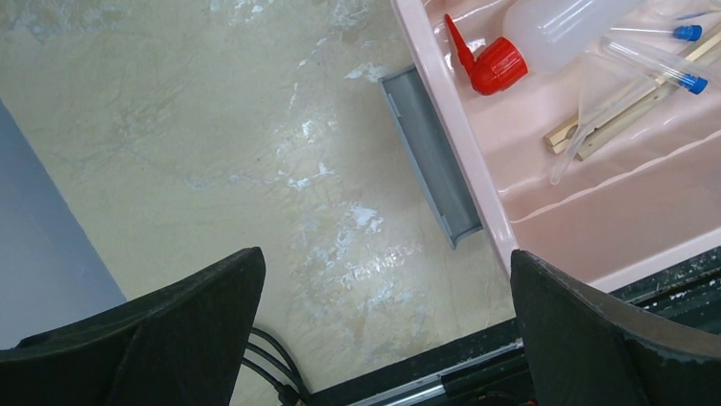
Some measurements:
Q: Suppose the lid at (498, 68) gets bumped leftward in the photo. Does that move it toward the centre?
A: yes
Q: A curtain is lowered over the photo from its top edge. Which of the bottle at (577, 4) or the lid at (498, 68) gets covered first?
A: the bottle
